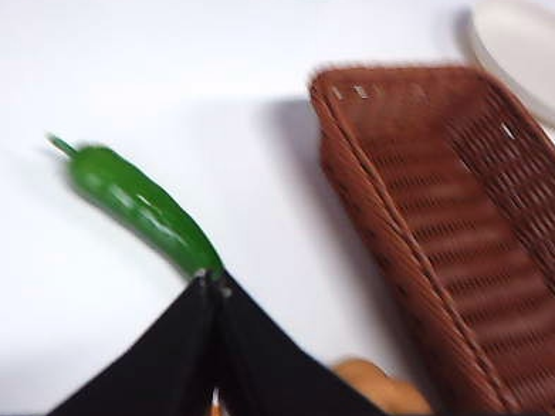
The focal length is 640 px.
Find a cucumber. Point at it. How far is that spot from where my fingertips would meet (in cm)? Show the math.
Where the fingertips would meet: at (213, 293), depth ≈ 13.3 cm
Cucumber: at (144, 209), depth ≈ 36.9 cm
Forward = object depth − fingertip depth = 36.9 − 13.3 = 23.6 cm
Right of the fingertips ≈ -4.0 cm
Down from the fingertips ≈ 0.0 cm
Straight-line distance = √(forward² + right² + down²) = √(23.6² + (-4.0)² + 0.0²) = 23.9 cm
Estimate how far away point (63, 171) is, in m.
0.403
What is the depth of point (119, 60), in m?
0.483
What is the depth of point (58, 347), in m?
0.332
